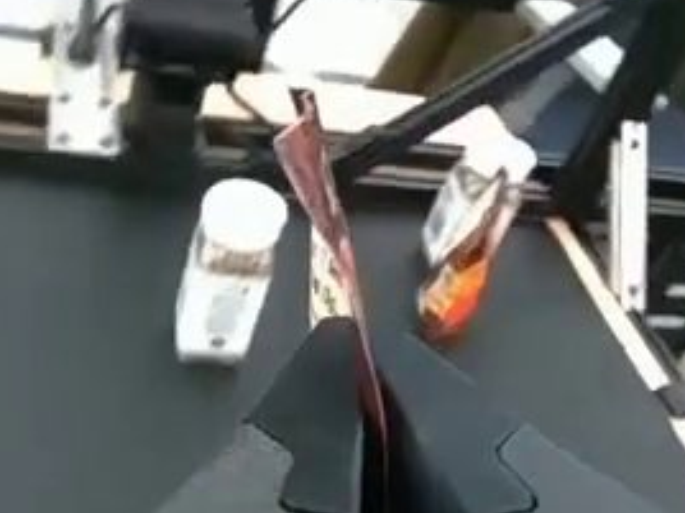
Looking at the spot at (205, 121) and the spot at (515, 511), the camera sits closer to the spot at (515, 511).
The estimated depth of the spot at (584, 453) from the camera is 54 centimetres.
The distance from the spot at (584, 453) to the spot at (607, 294) is 18 centimetres.
The distance between the lens and the spot at (543, 200) is 73 centimetres.
The distance from the camera to the spot at (42, 105) is 61 centimetres.
